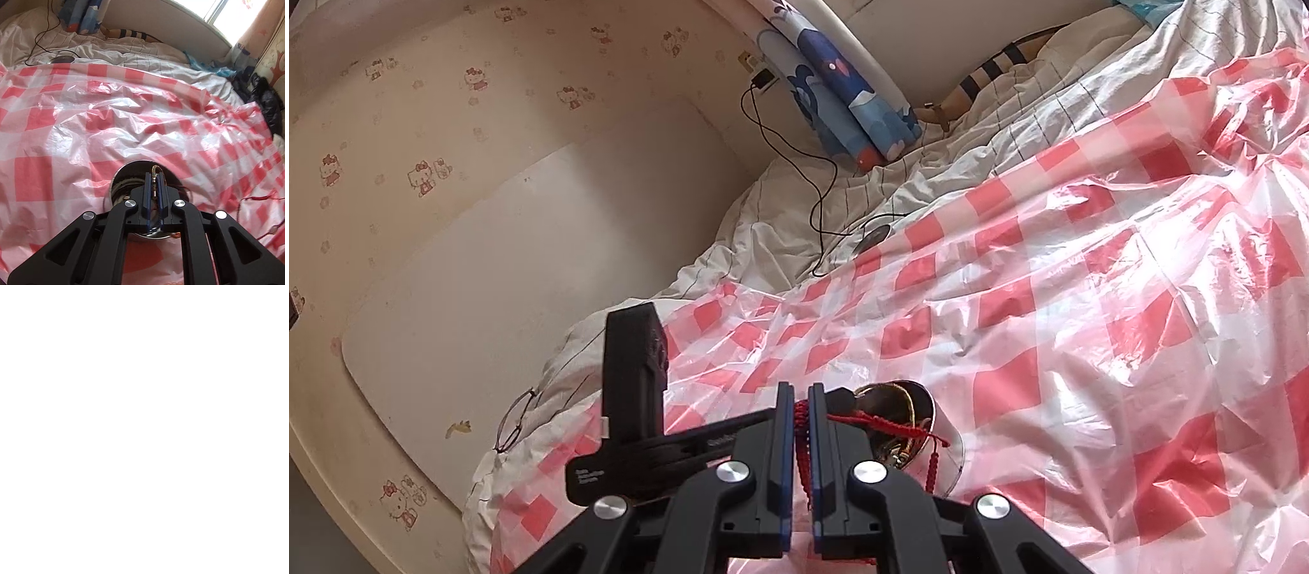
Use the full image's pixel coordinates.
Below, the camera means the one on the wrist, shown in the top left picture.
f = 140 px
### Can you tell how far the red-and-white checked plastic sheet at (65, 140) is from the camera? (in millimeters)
Around 171 mm.

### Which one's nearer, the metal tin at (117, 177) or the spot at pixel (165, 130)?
The metal tin at (117, 177).

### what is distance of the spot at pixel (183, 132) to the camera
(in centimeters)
Around 31.9 cm.

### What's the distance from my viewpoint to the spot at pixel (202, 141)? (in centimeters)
Around 31.8 cm.

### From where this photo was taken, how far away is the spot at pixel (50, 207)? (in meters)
Around 0.118 m.

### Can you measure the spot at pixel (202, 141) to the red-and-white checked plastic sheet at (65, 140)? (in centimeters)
Around 30.0 cm.

